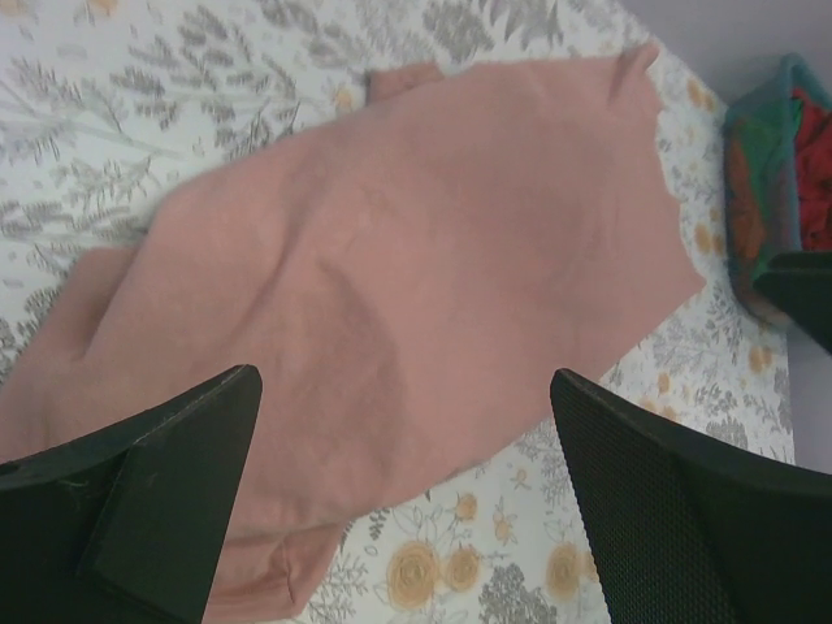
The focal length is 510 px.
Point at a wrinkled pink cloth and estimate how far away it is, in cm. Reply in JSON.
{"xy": [463, 239], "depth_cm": 33.9}
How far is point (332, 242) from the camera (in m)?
0.262
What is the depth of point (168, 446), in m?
0.094
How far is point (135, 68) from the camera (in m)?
0.259
